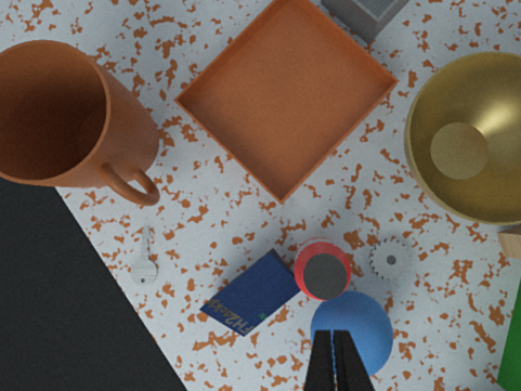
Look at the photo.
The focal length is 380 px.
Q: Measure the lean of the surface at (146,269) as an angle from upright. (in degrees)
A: Around 90°
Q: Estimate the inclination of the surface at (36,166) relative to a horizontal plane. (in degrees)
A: Around 87°
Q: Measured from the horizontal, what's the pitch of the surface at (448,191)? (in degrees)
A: Around 45°
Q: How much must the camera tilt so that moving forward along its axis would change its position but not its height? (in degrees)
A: Around 84°
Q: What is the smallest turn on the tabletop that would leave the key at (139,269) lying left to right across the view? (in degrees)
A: Around 79°
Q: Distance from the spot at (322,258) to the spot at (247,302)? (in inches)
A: Around 4 inches
